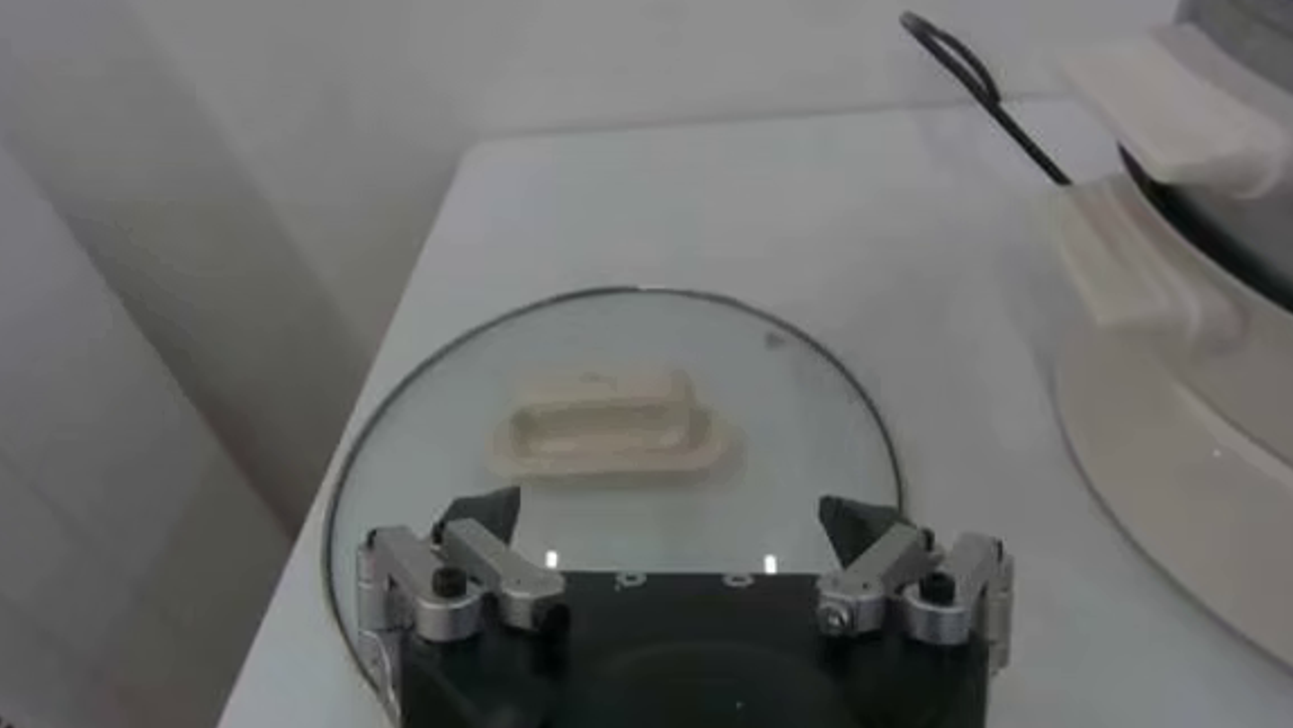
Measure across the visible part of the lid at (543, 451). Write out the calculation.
Physical span ≈ 27.2 cm
Edge pixels: (340, 478), (872, 409)
Span in pixels = √((872 − 340)² + (478 − 409)²) = 536 px
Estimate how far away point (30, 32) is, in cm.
57.5
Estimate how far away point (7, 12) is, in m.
0.566
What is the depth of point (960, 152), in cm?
54.9
